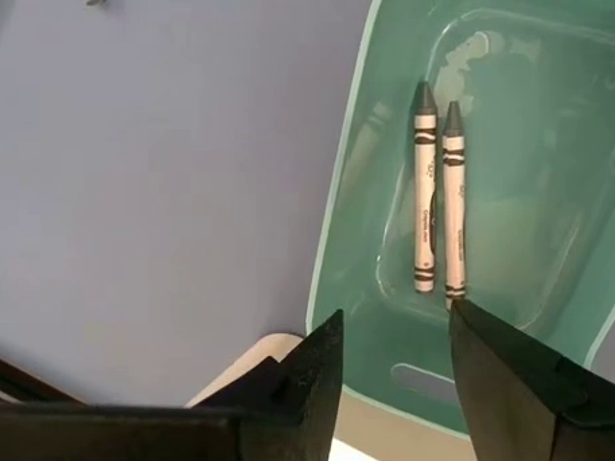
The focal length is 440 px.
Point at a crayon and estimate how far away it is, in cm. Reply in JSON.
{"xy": [427, 108], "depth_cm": 17.2}
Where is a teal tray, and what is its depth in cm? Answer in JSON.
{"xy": [600, 86], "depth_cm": 15.7}
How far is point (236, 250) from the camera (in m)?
0.231
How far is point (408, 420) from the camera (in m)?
0.171
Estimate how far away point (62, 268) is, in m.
0.273
